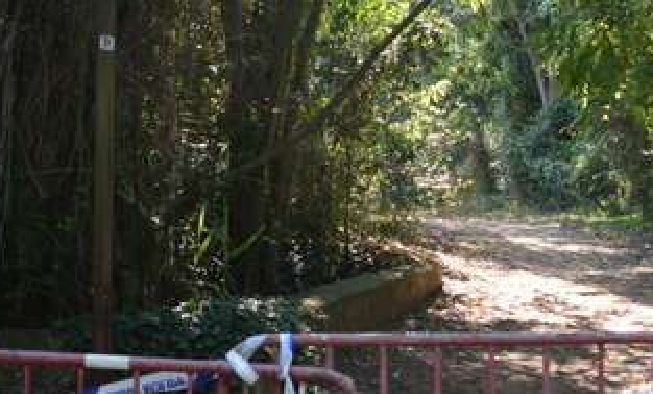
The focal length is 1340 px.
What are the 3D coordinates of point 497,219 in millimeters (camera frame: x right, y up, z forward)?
(4044, -541, 31511)

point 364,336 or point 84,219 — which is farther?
point 84,219

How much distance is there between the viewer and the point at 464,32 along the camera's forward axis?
1501 centimetres

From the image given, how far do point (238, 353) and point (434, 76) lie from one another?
11312mm

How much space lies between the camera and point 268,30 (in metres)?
10.8

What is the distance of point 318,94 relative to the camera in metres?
12.2

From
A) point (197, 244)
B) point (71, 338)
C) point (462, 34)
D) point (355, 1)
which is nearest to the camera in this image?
point (71, 338)

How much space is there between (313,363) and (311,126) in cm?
230

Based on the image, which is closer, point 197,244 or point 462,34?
point 197,244

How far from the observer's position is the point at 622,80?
52.2 ft

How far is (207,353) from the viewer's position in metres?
8.33

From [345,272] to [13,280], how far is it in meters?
5.34

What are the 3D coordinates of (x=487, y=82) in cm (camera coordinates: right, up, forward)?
(444, 317, 3693)

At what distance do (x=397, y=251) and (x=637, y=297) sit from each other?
370 cm

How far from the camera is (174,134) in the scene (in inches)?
353

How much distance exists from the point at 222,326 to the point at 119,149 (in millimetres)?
1298

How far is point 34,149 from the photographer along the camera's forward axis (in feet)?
26.5

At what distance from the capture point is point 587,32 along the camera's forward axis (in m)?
14.0

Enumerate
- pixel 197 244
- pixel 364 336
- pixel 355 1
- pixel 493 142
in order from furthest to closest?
pixel 493 142, pixel 355 1, pixel 197 244, pixel 364 336

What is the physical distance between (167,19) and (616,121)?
1891 centimetres

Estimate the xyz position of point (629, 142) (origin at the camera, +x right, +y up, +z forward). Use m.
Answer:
(6.07, 1.09, 26.62)

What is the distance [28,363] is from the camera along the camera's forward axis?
5177 millimetres

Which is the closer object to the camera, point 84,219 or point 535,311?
point 84,219
